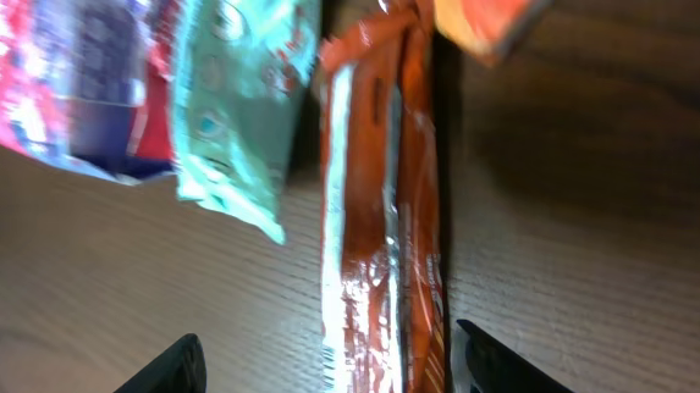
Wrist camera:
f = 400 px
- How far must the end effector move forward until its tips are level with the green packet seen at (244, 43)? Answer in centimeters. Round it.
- ~8 centimeters
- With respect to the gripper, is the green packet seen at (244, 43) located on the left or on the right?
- left
